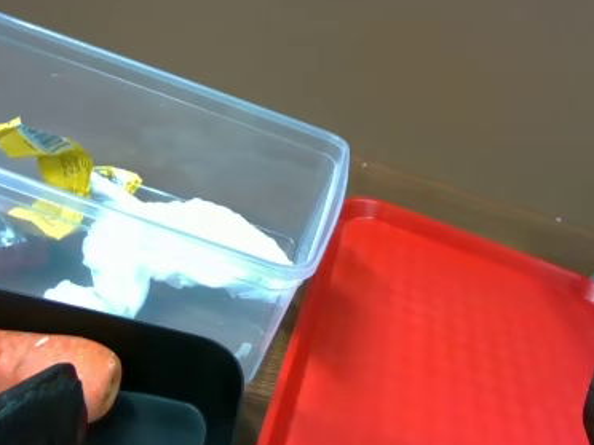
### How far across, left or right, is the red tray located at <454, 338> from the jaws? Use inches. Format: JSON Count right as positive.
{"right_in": 3.4}

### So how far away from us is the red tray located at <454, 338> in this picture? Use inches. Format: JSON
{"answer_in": 15.5}

